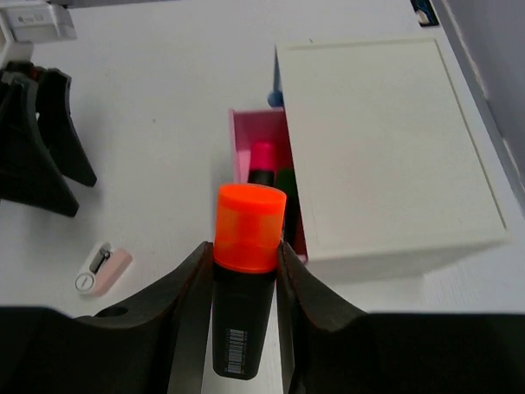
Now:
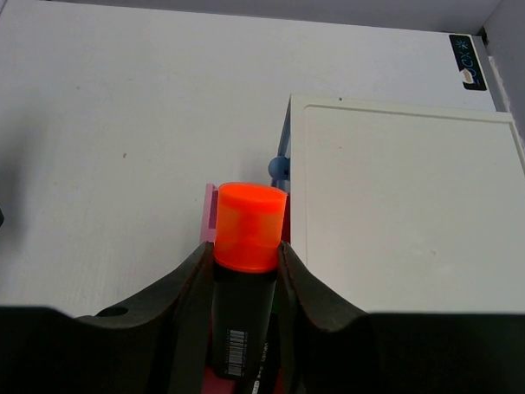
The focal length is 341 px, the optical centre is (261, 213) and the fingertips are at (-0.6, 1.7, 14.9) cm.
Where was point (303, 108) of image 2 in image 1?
[286, 51]
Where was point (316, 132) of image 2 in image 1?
[297, 66]
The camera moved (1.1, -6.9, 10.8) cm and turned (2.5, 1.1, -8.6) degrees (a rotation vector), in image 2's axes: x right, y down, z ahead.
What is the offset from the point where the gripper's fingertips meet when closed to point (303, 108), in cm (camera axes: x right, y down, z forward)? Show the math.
Match in image 1: (286, 51)
Lens distortion: small
With the camera's turn undone = (286, 51) rotated by (-2.5, -1.1, 8.6) degrees = (301, 74)
Shift in y = 74 − 108 = -34 px
Pixels from centre = 74 − 213 = -139 px
Depth = (focal length × move down − pixels from centre × move ahead) ÷ shift = (341 × (-6.9) − (-139) × 10.8) ÷ (-34) = (-2352.9 − (-1501.2)) ÷ (-34) = -851.7 ÷ (-34) = 25.1 cm
Right of the camera = (x − centre x) × depth ÷ focal length = (303 − 261) × 25.1 ÷ 341 = 3.1 cm
Down from the camera = (y − centre y) × depth ÷ focal length = (108 − 213) × 25.1 ÷ 341 = -7.7 cm
From the fingertips = (right, down, depth) − fingertips = (3.1, -7.7, 25.1) − (-0.6, 1.7, 14.9) = (3.7, -9.4, 10.2) cm
Is that point where the fingertips would close? no
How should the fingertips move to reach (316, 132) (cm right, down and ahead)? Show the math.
Match in image 1: (297, 66)
Lens distortion: small
With the camera's turn undone = (297, 66) rotated by (-2.5, -1.1, 8.6) degrees = (310, 90)
Shift in y = 90 − 132 = -42 px
Pixels from centre = 90 − 213 = -123 px
Depth = (focal length × move down − pixels from centre × move ahead) ÷ shift = (341 × (-6.9) − (-123) × 10.8) ÷ (-42) = (-2352.9 − (-1328.4)) ÷ (-42) = -1024.5 ÷ (-42) = 24.4 cm
Right of the camera = (x − centre x) × depth ÷ focal length = (316 − 261) × 24.4 ÷ 341 = 3.9 cm
Down from the camera = (y − centre y) × depth ÷ focal length = (132 − 213) × 24.4 ÷ 341 = -5.8 cm
From the fingertips = (right, down, depth) − fingertips = (3.9, -5.8, 24.4) − (-0.6, 1.7, 14.9) = (4.5, -7.5, 9.5) cm
Is that point where the fingertips would close? no
